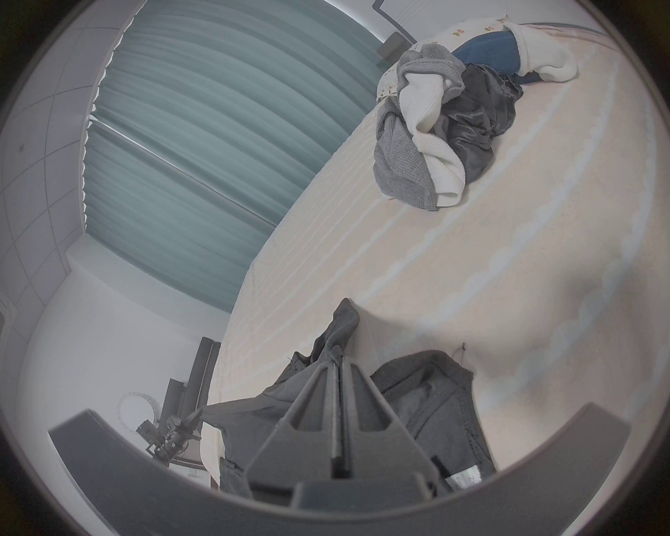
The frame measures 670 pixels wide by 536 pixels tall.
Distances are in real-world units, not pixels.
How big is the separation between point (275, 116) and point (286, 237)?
3.201 ft

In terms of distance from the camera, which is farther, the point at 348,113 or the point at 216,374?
the point at 348,113

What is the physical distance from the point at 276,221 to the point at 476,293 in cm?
161.3

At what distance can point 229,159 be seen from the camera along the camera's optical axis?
1.137m

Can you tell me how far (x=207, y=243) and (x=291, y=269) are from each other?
154.3 centimetres

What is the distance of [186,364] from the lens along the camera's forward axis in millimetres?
1594

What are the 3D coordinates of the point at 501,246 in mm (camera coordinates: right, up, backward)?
(141, 18, -119)

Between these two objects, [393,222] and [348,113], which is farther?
[348,113]

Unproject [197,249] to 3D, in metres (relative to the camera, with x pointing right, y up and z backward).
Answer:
(-1.399, 0.193, -1.557)

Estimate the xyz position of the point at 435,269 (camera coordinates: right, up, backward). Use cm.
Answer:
(10.0, -0.1, -16.6)

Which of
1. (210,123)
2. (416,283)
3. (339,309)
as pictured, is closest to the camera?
(416,283)

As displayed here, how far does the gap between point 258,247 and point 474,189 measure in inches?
69.70

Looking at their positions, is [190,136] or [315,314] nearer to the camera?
[315,314]

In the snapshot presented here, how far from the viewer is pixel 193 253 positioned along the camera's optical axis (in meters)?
1.580

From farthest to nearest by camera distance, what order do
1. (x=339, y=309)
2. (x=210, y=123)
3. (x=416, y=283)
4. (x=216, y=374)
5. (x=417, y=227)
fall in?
(x=210, y=123), (x=216, y=374), (x=339, y=309), (x=417, y=227), (x=416, y=283)

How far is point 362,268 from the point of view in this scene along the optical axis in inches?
10.18

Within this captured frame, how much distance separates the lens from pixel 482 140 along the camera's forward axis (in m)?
0.133

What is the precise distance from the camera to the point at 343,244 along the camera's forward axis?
0.336 m

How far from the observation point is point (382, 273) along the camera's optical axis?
0.223 meters

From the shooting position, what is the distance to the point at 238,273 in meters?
1.827

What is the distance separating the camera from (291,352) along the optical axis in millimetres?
306

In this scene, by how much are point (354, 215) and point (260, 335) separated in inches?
16.17

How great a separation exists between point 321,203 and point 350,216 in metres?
0.272
